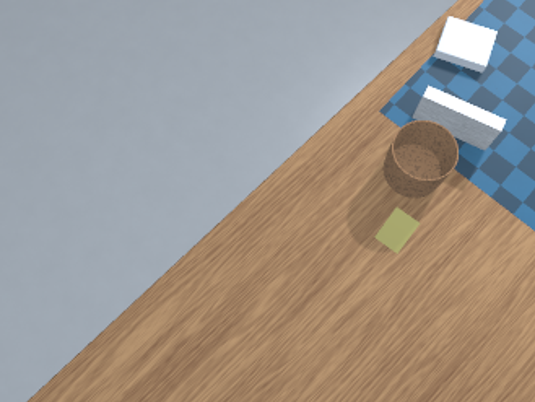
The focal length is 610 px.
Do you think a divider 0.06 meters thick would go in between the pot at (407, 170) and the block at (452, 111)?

no

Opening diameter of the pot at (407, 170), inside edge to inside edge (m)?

0.10 meters

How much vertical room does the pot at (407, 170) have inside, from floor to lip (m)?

0.08 meters

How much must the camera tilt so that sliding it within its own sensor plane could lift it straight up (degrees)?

70 deg

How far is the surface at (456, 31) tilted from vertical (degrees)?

90 deg

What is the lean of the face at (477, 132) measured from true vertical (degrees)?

0 deg

